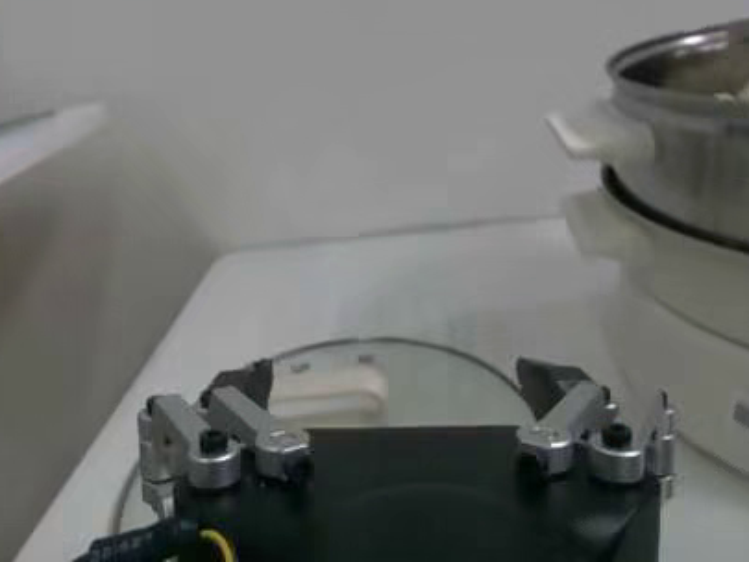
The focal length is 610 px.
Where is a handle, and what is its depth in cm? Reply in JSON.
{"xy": [603, 135], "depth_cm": 33.7}
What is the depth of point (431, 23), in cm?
64.1
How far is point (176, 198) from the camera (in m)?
0.74
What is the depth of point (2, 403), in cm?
87.2
